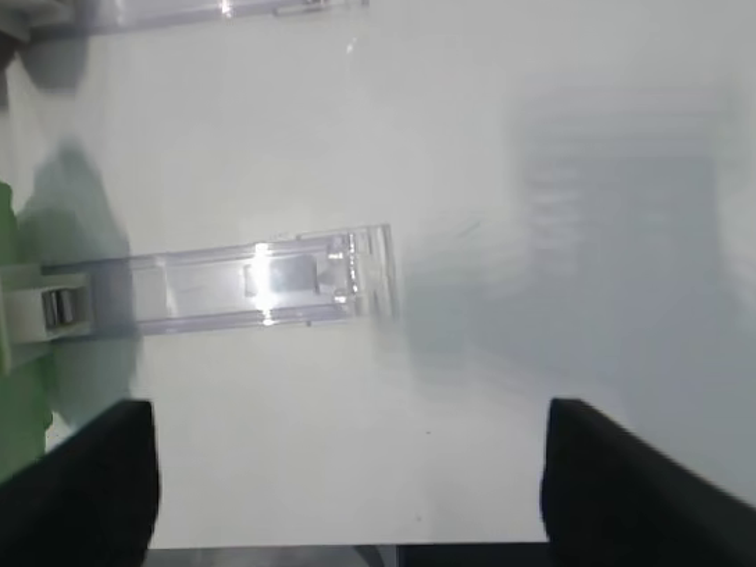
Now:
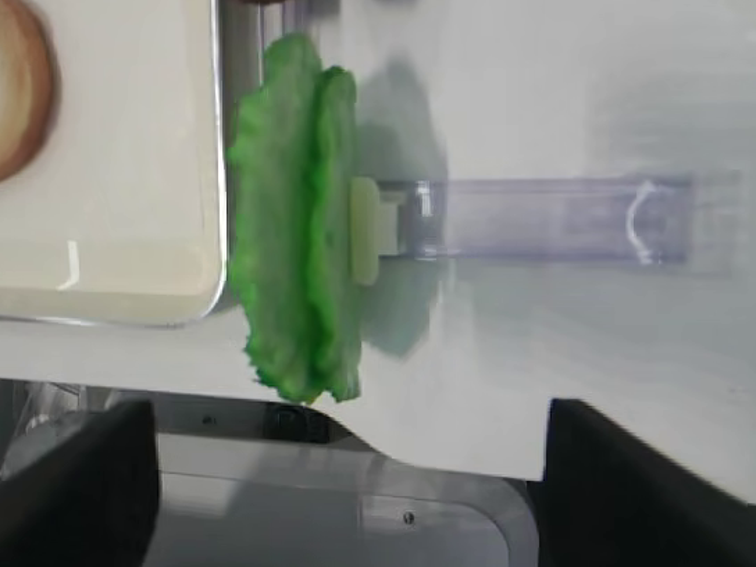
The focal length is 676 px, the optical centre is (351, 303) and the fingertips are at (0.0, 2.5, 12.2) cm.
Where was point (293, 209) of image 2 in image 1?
out of view
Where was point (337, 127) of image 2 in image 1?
out of view
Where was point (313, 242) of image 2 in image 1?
out of view
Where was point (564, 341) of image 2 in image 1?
[264, 404]
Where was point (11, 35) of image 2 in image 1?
out of view
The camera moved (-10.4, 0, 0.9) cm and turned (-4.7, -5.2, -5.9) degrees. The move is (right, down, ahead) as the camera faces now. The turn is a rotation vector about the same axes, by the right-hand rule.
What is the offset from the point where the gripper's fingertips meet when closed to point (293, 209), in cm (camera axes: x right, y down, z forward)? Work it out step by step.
In image 1: out of view, so can't triangulate
Depth by eye ≈ 19.1 cm
Right of the camera = (x - centre x) * depth / focal length = (293 - 351) * 19.1 / 676 = -1.6 cm
Down from the camera = (y - centre y) * depth / focal length = (209 - 303) * 19.1 / 676 = -2.7 cm
From the fingertips = (right, down, depth) - fingertips = (-1.6, -2.7, 19.1) - (0.0, 2.5, 12.2) = (-1.6, -5.2, 6.9) cm
Would closing now pinch that exact spot? no
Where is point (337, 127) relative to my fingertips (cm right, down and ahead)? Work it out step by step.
In image 1: out of view, so can't triangulate
Depth by eye ≈ 21.2 cm
Right of the camera = (x - centre x) * depth / focal length = (337 - 351) * 21.2 / 676 = -0.4 cm
Down from the camera = (y - centre y) * depth / focal length = (127 - 303) * 21.2 / 676 = -5.5 cm
From the fingertips = (right, down, depth) - fingertips = (-0.4, -5.5, 21.2) - (0.0, 2.5, 12.2) = (-0.4, -8.0, 9.0) cm
Would closing now pinch that exact spot? no
